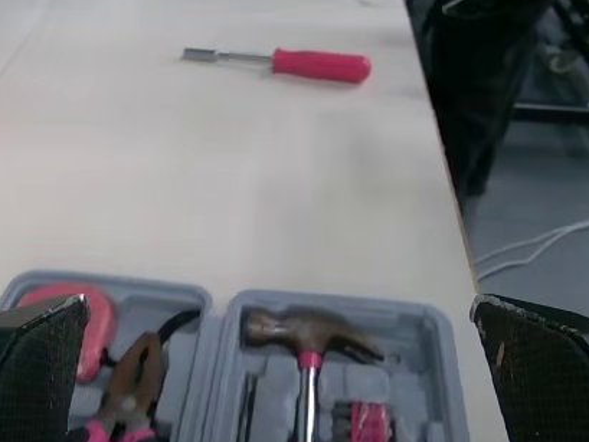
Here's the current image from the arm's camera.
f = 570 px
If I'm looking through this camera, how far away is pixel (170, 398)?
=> I'd estimate 26.7 centimetres.
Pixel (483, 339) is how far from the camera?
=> Close to 10.2 centimetres.
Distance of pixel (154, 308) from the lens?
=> Somewhere near 31.3 centimetres.
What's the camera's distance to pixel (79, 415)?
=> The depth is 25.8 centimetres.
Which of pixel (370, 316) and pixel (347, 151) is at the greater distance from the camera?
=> My answer is pixel (347, 151).
